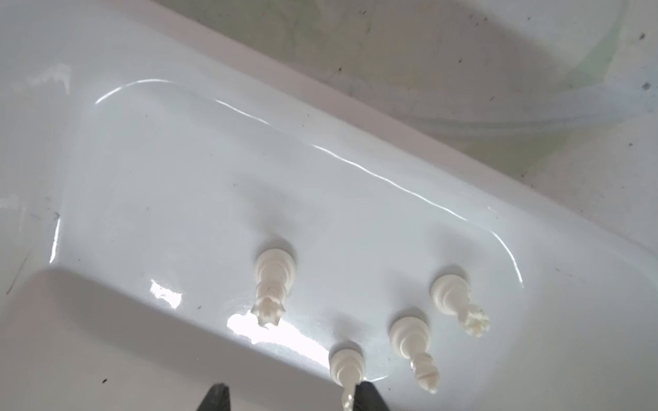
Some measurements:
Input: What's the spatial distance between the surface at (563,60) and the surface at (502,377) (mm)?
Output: 137 millimetres.
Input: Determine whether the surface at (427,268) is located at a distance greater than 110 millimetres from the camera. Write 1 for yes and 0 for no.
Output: 1
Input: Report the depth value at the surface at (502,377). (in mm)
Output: 180 millimetres.
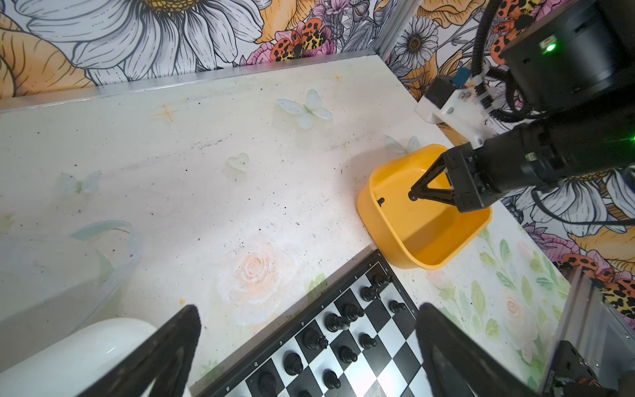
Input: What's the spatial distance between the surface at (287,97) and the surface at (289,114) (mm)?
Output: 46 millimetres.
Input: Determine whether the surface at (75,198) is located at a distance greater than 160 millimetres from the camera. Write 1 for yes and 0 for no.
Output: 1
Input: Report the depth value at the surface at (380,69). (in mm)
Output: 626 millimetres.
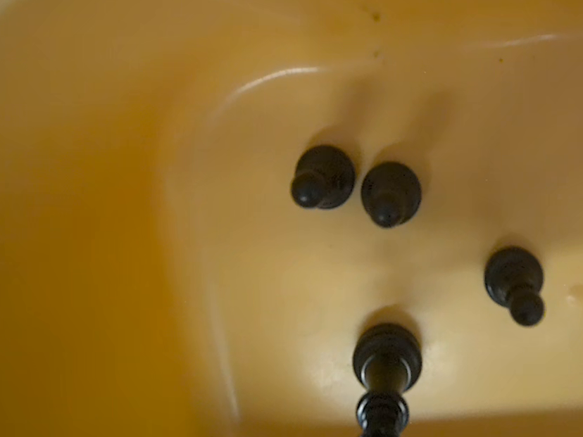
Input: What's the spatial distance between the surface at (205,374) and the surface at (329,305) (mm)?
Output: 41 millimetres.
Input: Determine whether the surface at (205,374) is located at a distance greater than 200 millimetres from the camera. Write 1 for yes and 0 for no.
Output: 0
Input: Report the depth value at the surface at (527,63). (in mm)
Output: 106 millimetres.
